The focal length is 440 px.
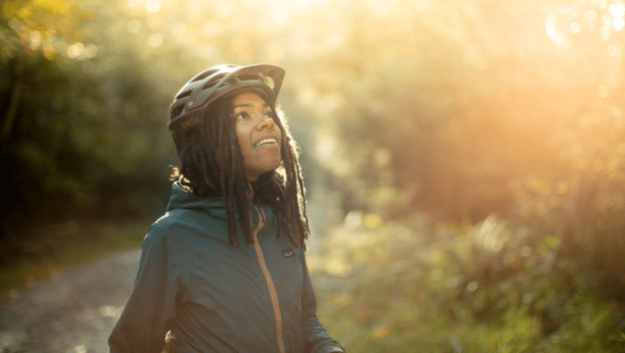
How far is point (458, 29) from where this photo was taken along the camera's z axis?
6746mm

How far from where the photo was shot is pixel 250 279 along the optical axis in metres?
2.26

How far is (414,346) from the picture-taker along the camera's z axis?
17.0ft

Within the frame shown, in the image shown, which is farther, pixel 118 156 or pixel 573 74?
pixel 118 156

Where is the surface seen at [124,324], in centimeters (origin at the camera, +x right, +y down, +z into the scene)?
(-90, 71, 211)

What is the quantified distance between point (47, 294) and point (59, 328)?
2.14 metres

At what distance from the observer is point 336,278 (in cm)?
849

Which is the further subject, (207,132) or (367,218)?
(367,218)

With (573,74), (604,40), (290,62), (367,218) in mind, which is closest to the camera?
(604,40)

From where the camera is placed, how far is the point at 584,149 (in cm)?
507

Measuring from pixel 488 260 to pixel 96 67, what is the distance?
11.7m

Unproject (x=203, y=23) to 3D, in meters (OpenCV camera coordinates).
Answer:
(-4.09, -5.69, 16.42)

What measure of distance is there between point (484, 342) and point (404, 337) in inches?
39.5

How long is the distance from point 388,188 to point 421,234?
3895mm

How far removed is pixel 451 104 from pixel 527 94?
2150mm

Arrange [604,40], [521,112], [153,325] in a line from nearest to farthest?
[153,325], [604,40], [521,112]

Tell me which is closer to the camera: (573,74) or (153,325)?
(153,325)

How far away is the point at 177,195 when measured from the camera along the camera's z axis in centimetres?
242

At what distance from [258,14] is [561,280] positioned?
1343 cm

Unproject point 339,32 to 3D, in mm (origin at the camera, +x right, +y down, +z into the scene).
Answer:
(784, -4228, 12883)

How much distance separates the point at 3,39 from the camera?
6.03m

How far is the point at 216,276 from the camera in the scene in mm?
2209

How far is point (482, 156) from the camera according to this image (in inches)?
414
